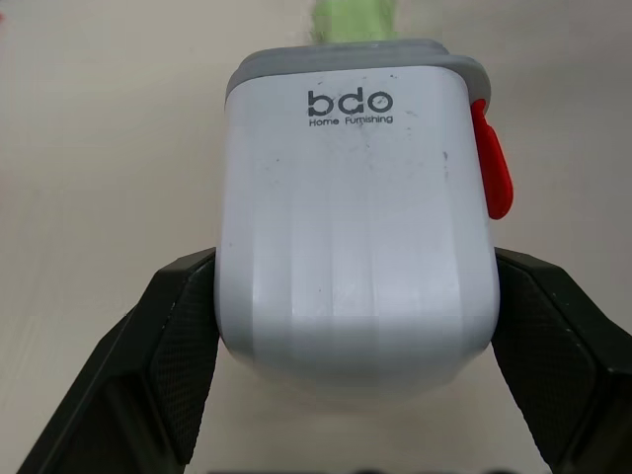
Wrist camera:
Quick one: depth of the red latch seen at (490, 163)? (in centimetres) Reply in plain English. The depth of the red latch seen at (490, 163) is 10.1 cm.
Would point (225, 182) be more than 4 cm from the camera in this shot? Yes or no? Yes.
Give me the range from the camera to point (431, 137). (in centimetres) Reply in plain English. In camera coordinates, point (431, 137) has a depth of 8.4 cm.
How far off is point (270, 146) from whoever took this picture? (in centimetres) Reply in plain English. The picture puts point (270, 146) at a depth of 8.6 cm.
What distance is point (408, 358) from the camera at? (in centimetres) Reply in plain English. Point (408, 358) is at a depth of 7.2 cm.
How far apart, point to point, are the red latch seen at (490, 163) and point (451, 338)? (in centimetres) Reply in plain English. distance from the red latch seen at (490, 163) to point (451, 338) is roughly 5.2 cm
Distance of point (451, 338) from the lens? (in centimetres) Reply in plain English. Relative to the camera, point (451, 338) sits at a depth of 7.1 cm.
what is distance of point (269, 321) to the camera
(in centimetres) Reply in plain English. Point (269, 321) sits 7.2 cm from the camera.
